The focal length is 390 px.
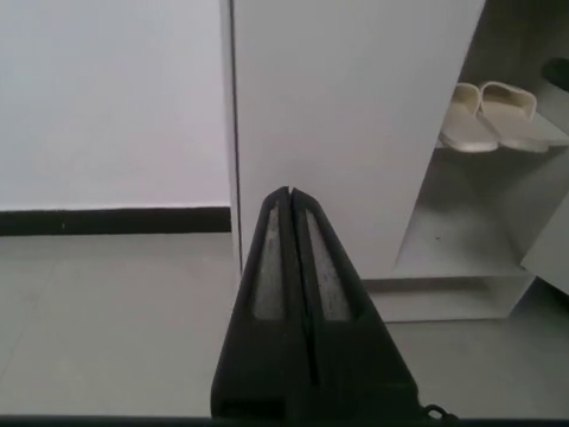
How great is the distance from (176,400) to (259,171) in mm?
433

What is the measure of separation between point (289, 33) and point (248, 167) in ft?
0.540

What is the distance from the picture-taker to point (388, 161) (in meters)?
0.515

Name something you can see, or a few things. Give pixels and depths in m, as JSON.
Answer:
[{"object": "cream slippers", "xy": [498, 115], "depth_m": 0.627}]

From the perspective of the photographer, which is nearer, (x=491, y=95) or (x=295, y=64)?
(x=295, y=64)

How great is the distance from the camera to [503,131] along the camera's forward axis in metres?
0.584

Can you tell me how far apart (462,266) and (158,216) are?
0.639 meters

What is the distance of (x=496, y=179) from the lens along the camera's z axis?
80.5 centimetres

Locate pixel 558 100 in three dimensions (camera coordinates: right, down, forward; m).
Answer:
(0.429, -0.178, 0.640)

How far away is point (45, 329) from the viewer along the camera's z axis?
725 millimetres

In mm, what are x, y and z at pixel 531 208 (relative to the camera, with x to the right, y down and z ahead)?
(428, -9, 703)

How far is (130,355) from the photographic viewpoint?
0.697 metres

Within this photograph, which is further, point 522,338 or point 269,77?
point 522,338

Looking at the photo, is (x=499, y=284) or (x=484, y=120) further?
(x=499, y=284)

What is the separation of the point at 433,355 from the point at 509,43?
0.583 meters

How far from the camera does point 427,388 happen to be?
2.268 feet

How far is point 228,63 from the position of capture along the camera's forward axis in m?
0.395

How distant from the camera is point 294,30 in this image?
15.51 inches
